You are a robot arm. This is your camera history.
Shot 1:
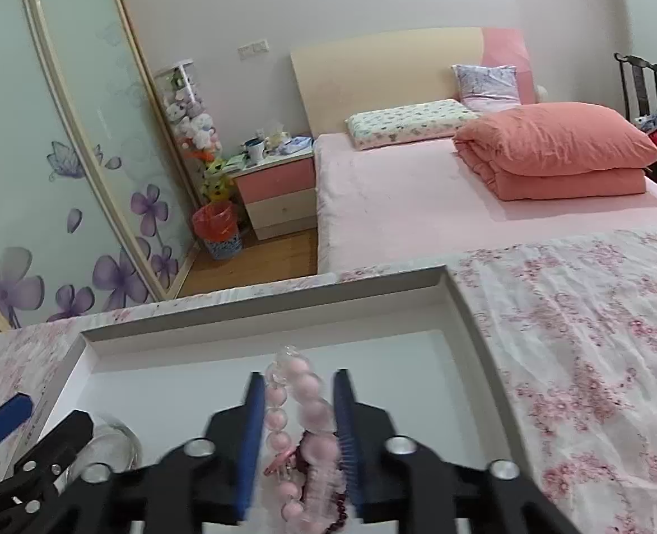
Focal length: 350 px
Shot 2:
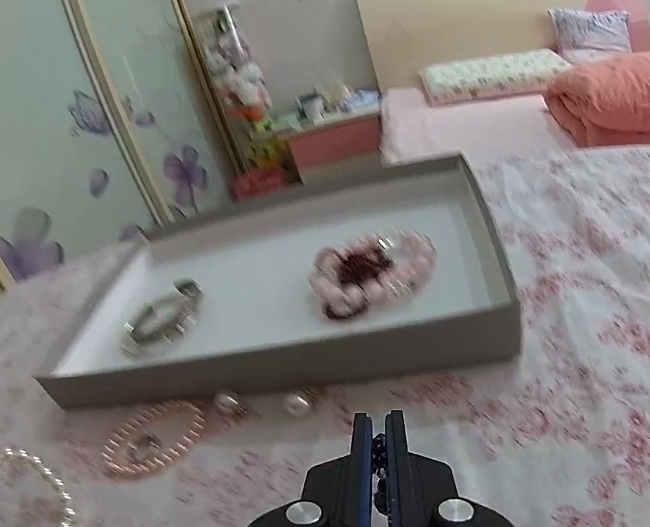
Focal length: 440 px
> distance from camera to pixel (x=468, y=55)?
6.3 ft
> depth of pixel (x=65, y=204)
4.1 ft
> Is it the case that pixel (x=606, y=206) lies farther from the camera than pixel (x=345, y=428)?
Yes
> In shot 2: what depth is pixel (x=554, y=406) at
0.5 ft
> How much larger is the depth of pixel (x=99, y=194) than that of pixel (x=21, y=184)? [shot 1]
1.5 ft
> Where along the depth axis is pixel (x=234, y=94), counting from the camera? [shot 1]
6.2 ft
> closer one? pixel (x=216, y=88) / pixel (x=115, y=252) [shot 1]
Pixel (x=115, y=252)
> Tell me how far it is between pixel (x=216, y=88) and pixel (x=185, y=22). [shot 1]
1.7 ft
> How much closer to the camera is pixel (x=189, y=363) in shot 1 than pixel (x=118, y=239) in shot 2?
4.0 ft
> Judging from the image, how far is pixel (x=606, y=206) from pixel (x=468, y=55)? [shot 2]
6.5 ft
